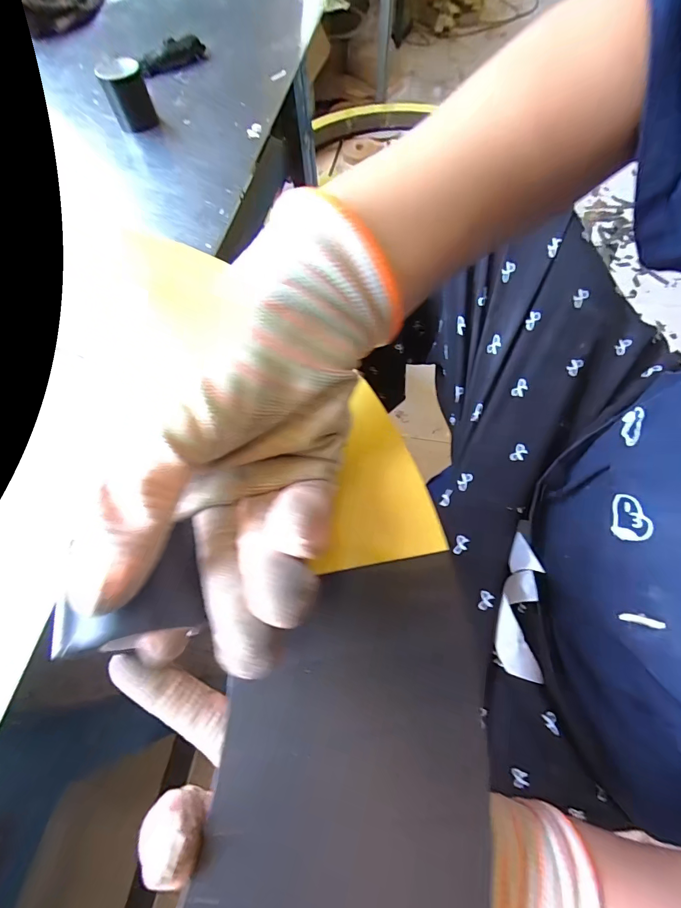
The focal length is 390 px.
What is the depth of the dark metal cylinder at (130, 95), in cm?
36.4
